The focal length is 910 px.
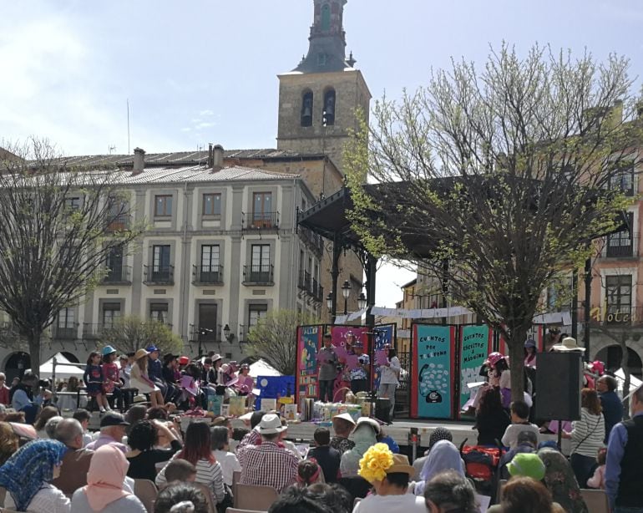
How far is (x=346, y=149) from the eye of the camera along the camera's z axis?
59.1 ft

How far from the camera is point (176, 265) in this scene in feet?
163

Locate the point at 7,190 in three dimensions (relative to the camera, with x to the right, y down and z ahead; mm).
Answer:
(-9010, -1879, 26047)

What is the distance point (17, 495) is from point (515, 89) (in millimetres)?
12232

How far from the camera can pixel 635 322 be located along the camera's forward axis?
40.4 meters

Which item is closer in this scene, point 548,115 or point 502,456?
point 502,456

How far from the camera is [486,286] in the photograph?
15883 mm

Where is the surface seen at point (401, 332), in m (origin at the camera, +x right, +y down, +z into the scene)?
(2.37, 2.27, 26.97)

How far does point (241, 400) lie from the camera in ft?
54.9

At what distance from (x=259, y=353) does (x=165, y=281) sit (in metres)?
7.21

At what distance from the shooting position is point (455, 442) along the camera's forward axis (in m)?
14.3

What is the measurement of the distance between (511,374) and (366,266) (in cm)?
796

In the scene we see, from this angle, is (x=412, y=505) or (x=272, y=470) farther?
(x=272, y=470)

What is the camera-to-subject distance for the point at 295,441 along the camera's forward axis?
15.6 metres

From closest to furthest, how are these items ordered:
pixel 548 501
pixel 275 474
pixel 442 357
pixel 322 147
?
1. pixel 548 501
2. pixel 275 474
3. pixel 442 357
4. pixel 322 147

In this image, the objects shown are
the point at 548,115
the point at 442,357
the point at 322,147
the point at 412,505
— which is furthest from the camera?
the point at 322,147

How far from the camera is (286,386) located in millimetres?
22109

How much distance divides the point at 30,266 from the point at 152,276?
24541 millimetres

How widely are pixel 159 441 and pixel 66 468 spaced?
50.1 inches

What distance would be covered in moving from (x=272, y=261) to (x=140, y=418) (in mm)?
39656

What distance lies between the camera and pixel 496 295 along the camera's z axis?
15844mm

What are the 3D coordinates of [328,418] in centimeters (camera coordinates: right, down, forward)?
(12, 274, 1542)

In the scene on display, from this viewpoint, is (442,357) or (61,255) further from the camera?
(61,255)
